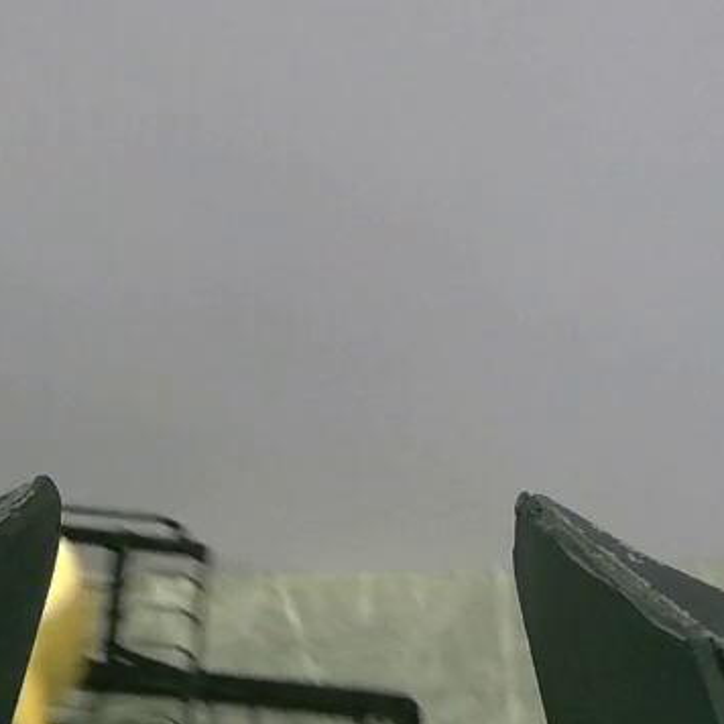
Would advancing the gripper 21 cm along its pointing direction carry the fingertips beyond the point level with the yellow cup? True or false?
true
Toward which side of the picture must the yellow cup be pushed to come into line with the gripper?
right
